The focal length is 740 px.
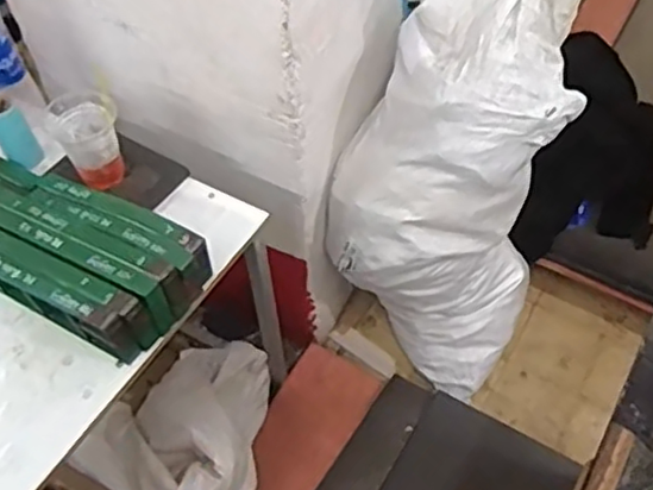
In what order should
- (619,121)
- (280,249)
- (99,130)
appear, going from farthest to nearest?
(619,121) → (280,249) → (99,130)

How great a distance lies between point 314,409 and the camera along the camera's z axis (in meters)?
1.740

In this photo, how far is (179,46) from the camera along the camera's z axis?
1.345 meters

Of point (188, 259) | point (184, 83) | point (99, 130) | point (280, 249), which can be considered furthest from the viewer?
point (280, 249)

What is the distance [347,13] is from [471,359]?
0.901 meters

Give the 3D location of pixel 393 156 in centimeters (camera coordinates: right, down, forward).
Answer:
(13.0, -17.0, 141.0)

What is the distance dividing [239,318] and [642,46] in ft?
5.452

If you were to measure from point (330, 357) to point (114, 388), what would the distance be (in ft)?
2.615

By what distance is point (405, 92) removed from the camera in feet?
4.504

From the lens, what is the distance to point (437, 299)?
5.624 ft

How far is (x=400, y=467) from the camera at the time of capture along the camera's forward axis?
1.695m

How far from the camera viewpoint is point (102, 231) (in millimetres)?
1188

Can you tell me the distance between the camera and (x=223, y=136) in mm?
1458

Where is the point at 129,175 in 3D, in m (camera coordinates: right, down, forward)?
(-0.339, -0.122, 1.341)

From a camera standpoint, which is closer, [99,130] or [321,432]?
[99,130]

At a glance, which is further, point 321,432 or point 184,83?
point 321,432

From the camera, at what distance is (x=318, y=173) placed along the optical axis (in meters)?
1.517

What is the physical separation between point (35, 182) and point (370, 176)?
60.0 centimetres

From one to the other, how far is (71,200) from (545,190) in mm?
1107

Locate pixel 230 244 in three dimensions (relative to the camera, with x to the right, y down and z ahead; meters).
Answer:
(-0.159, -0.001, 1.279)

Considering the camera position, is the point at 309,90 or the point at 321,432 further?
the point at 321,432

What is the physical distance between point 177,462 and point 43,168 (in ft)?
2.095

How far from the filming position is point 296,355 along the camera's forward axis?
1957 millimetres
